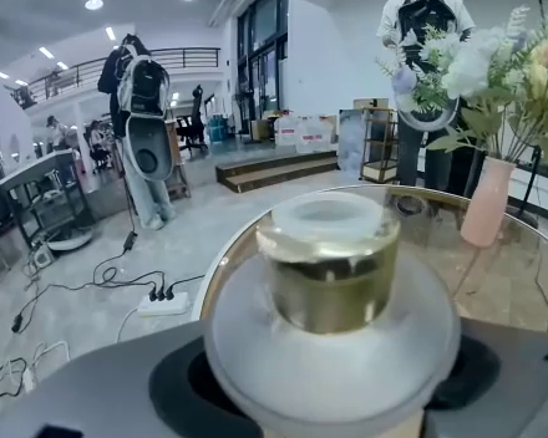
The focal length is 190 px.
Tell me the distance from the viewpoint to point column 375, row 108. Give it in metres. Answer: 1.508 metres
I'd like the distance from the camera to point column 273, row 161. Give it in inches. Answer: 90.2 inches
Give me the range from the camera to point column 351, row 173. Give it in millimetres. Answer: 2177 millimetres
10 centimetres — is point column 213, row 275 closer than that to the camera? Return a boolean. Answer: False
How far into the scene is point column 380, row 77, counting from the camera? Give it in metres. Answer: 1.871 metres
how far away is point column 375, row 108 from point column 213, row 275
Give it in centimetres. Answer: 202.8 centimetres
